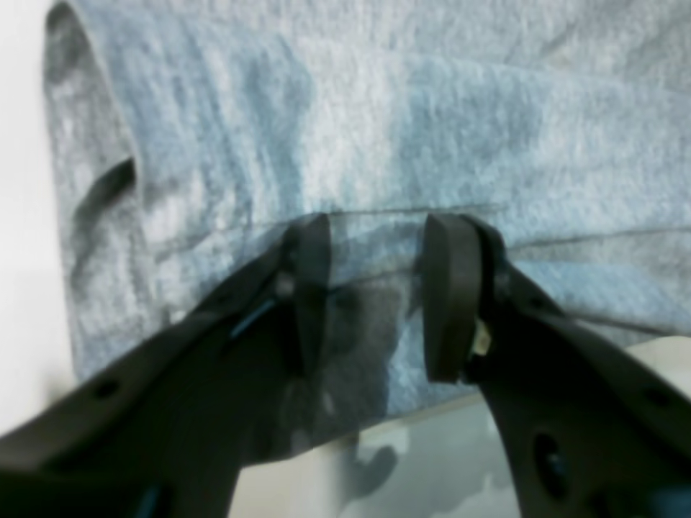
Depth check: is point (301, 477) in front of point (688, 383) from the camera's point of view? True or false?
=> true
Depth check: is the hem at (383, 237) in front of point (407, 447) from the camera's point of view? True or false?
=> true
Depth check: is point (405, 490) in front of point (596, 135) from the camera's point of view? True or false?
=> false
